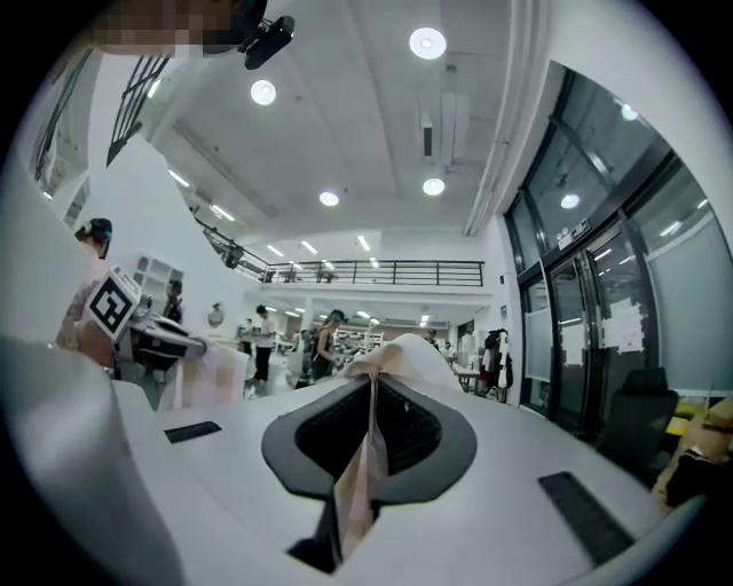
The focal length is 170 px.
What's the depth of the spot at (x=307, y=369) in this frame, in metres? 2.077
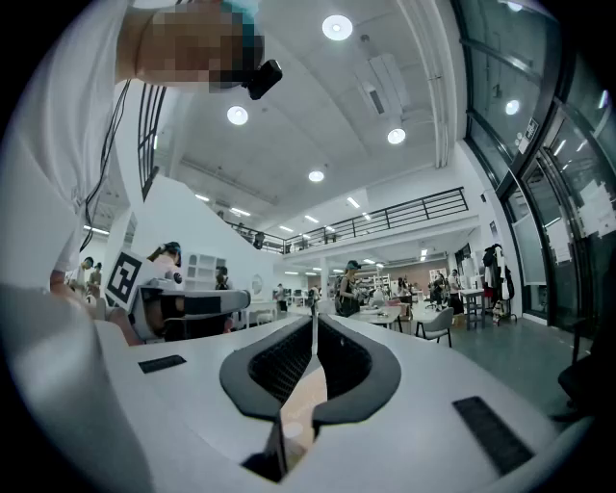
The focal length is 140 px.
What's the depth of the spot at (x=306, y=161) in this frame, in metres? 5.060
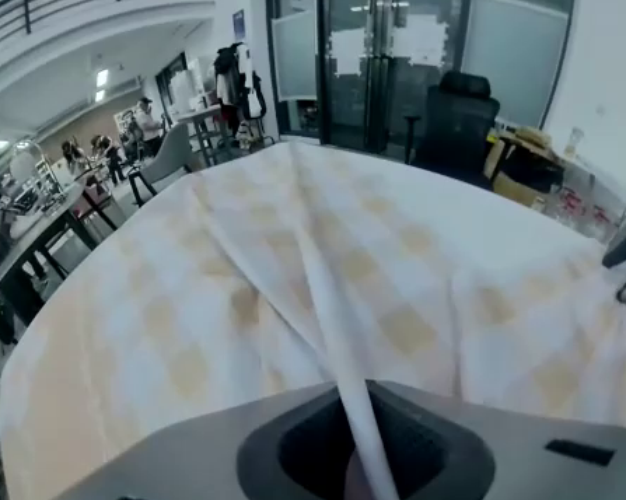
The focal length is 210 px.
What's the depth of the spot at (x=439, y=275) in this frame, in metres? 0.145
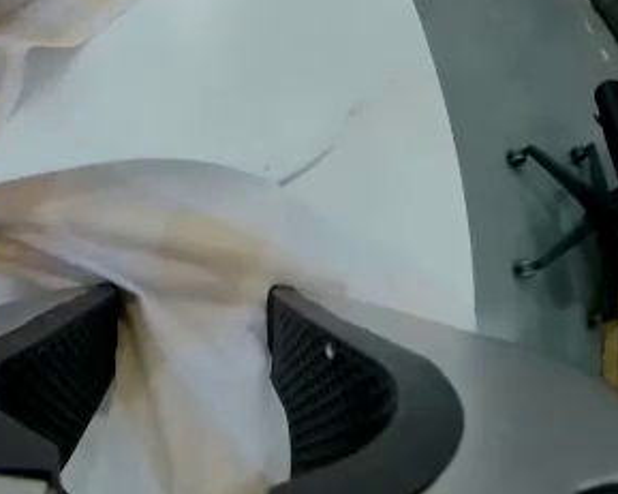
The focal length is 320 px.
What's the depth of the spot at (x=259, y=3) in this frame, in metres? 0.151
